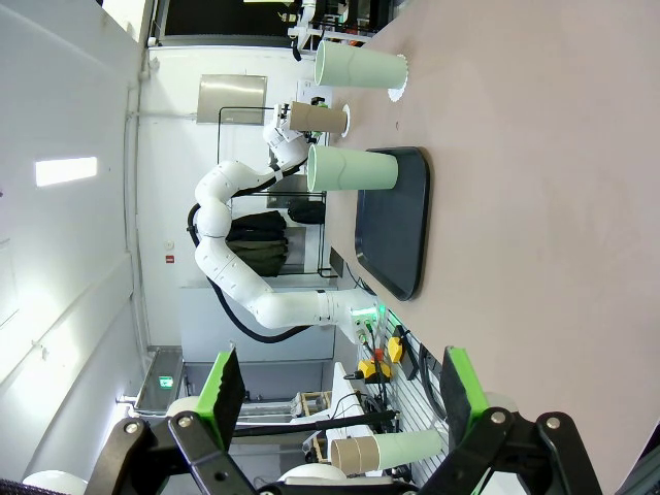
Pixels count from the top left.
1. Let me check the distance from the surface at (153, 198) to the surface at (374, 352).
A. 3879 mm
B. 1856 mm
A
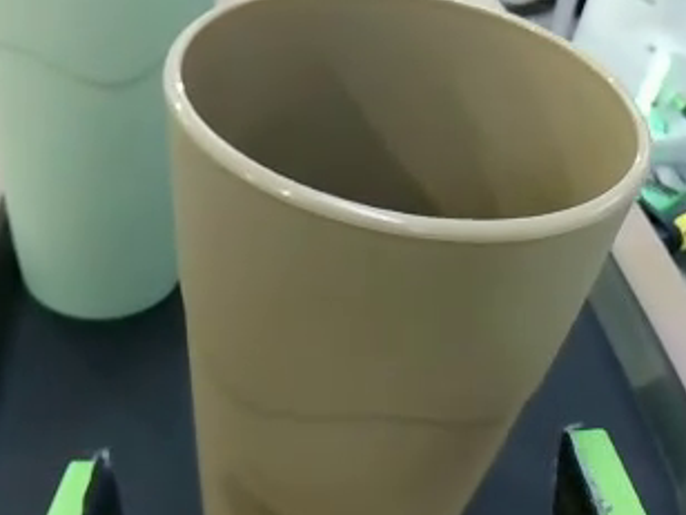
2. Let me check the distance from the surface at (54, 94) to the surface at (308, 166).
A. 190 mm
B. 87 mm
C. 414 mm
B
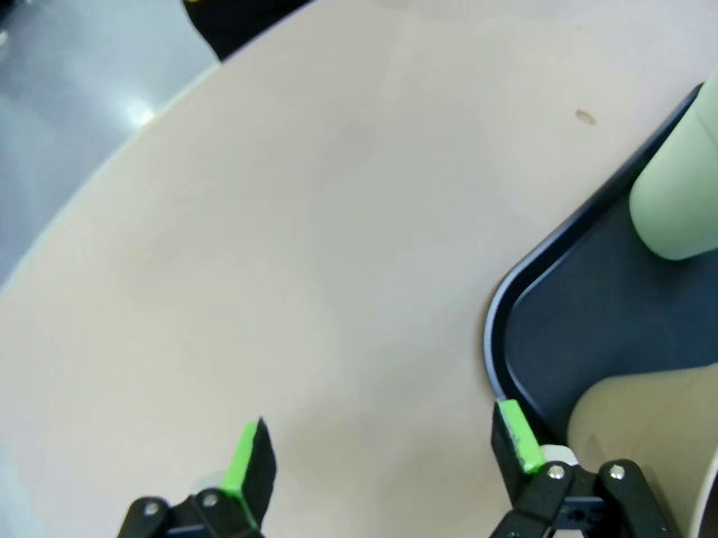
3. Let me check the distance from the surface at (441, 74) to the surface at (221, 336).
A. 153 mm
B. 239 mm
B
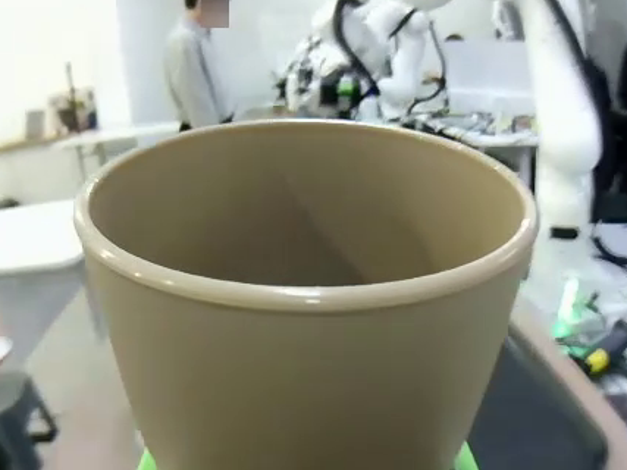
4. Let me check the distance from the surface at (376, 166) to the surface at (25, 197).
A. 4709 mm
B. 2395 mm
A
